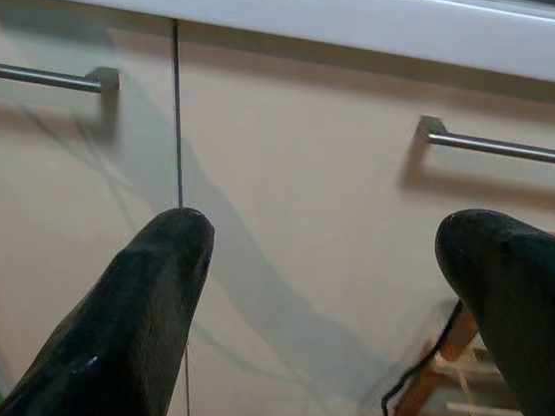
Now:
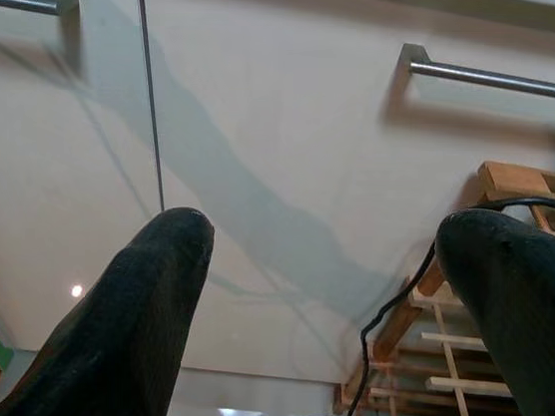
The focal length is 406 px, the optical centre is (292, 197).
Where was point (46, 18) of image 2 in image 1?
[88, 95]
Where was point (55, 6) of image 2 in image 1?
[99, 85]
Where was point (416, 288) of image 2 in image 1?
[439, 353]
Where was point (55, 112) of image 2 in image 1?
[87, 177]
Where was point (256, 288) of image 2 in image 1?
[272, 351]
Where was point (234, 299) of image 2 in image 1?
[249, 362]
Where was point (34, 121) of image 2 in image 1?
[66, 185]
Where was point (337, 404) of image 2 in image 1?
out of view
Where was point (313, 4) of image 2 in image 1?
[336, 81]
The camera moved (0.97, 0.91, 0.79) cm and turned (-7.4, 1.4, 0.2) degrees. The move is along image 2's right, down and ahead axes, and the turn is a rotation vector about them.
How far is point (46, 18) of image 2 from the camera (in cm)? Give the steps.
Match in image 1: (88, 95)
Lens distortion: small
With the camera's turn undone = (88, 95) rotated by (7.4, -1.4, -0.2) degrees = (66, 36)
Disparity in x = 66 - 46 = 20 px
Pixels from centre = 66 - 292 = -226 px
Depth = (focal length × move right - pixels from centre × move ahead) / disparity = (406 × 0.97 - (-226) × 0.79) / 20 = (393.82 - (-178.54)) / 20 = 572.36 / 20 = 28.6 cm
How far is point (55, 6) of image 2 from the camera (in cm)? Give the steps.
Match in image 1: (99, 85)
Lens distortion: small
With the camera's turn undone = (99, 85) rotated by (7.4, -1.4, -0.2) degrees = (77, 25)
Disparity in x = 77 - 55 = 22 px
Pixels from centre = 77 - 292 = -215 px
Depth = (focal length × move right - pixels from centre × move ahead) / disparity = (406 × 0.97 - (-215) × 0.79) / 22 = (393.82 - (-169.85)) / 22 = 563.67 / 22 = 25.6 cm
